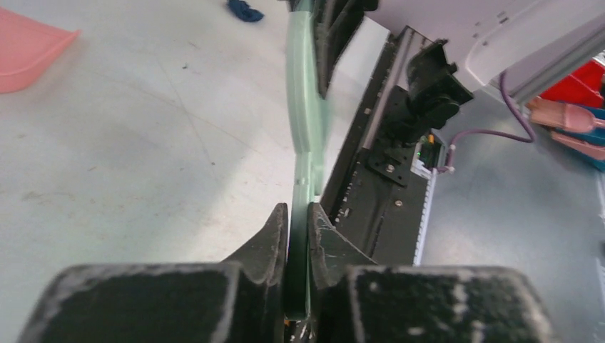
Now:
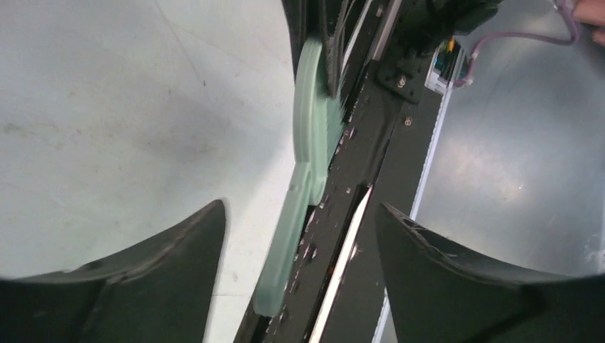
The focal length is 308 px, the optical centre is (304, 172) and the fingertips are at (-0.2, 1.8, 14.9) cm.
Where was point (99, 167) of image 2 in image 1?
[105, 235]
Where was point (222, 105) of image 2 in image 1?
[227, 182]
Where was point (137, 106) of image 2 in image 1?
[150, 180]
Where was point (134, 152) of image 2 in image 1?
[141, 222]
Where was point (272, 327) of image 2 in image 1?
out of view
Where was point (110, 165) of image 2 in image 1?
[117, 233]
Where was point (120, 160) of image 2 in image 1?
[126, 229]
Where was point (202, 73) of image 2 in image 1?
[212, 154]
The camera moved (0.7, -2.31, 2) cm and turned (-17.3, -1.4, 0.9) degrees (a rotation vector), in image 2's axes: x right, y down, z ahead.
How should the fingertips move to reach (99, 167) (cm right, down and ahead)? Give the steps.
Same point in image 1: (105, 235)
Lens distortion: small
Without the rotation = (105, 235) rotated by (17.3, 1.4, -0.9) degrees = (119, 144)
Parallax in y = 144 - 167 = -23 px
Pixels from centre = 144 - 172 = -28 px
Depth = (focal length × move down - pixels from centre × move ahead) / parallax = (308 × (-2.31) - (-28) × 2) / (-23) = (-711.48 - (-56)) / (-23) = -655.48 / (-23) = 28.5 cm
Right of the camera ≈ -19.2 cm
Down from the camera ≈ -0.5 cm
From the fingertips = (right, down, depth) - fingertips = (-19.2, -0.5, 28.5) - (-0.2, 1.8, 14.9) = (-19.0, -2.3, 13.6) cm
If I closed now, would that point be between the fingertips? no
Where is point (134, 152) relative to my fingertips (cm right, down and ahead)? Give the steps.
Same point in image 1: (141, 222)
Lens distortion: small
Without the rotation = (141, 222) rotated by (17.3, 1.4, -0.9) degrees = (151, 131)
Parallax in y = 131 - 152 = -21 px
Pixels from centre = 131 - 172 = -41 px
Depth = (focal length × move down - pixels from centre × move ahead) / parallax = (308 × (-2.31) - (-41) × 2) / (-21) = (-711.48 - (-82)) / (-21) = -629.48 / (-21) = 30.0 cm
Right of the camera ≈ -16.7 cm
Down from the camera ≈ -2.0 cm
From the fingertips = (right, down, depth) - fingertips = (-16.7, -2.0, 30.0) - (-0.2, 1.8, 14.9) = (-16.5, -3.8, 15.1) cm
If I closed now, would that point be between the fingertips? no
